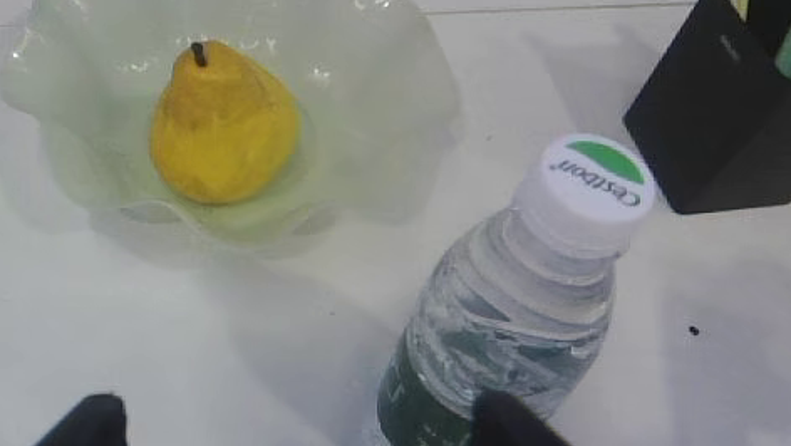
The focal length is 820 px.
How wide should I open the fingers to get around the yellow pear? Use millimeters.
66
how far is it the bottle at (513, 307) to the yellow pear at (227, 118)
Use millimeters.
172
